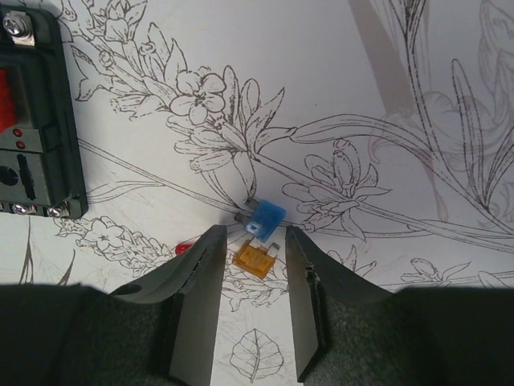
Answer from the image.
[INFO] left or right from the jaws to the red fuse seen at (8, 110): Left
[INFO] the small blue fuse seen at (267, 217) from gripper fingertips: 13mm
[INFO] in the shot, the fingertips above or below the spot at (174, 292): Above
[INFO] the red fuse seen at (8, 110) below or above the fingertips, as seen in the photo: Above
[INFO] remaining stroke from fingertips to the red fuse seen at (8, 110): 7mm
